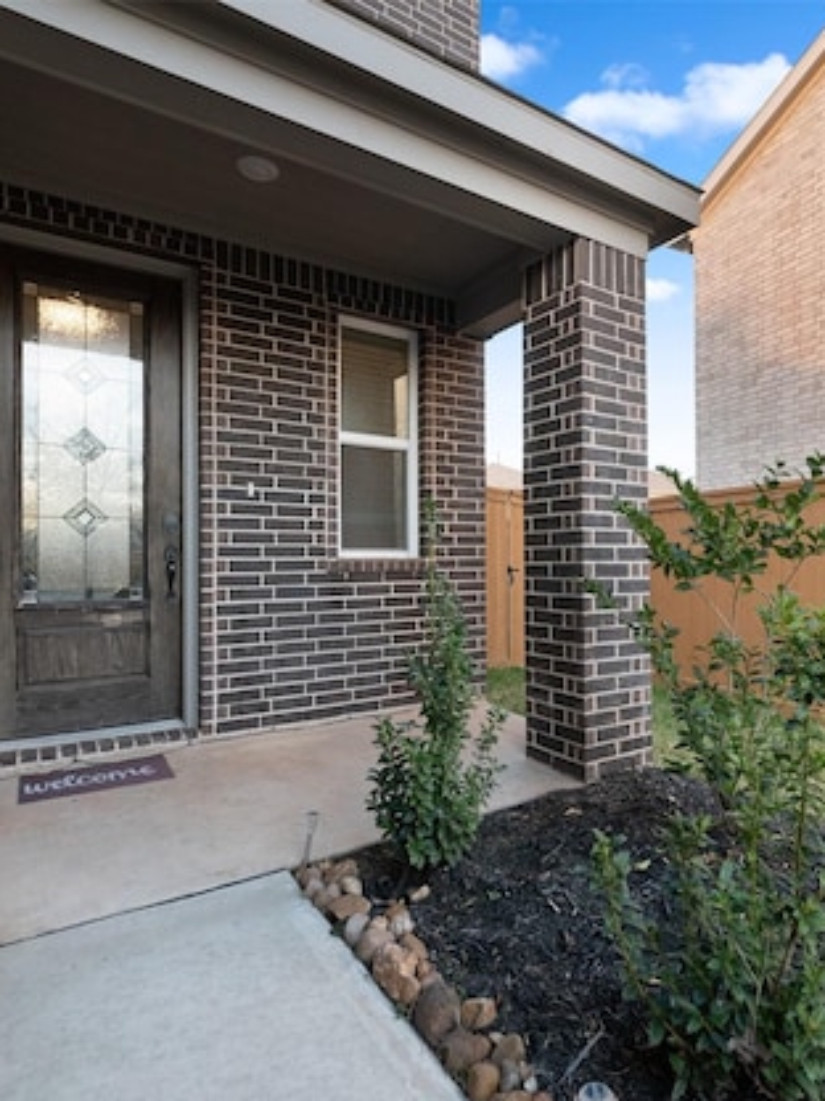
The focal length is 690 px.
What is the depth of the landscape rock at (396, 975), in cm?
174.4
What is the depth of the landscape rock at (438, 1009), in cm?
160.4
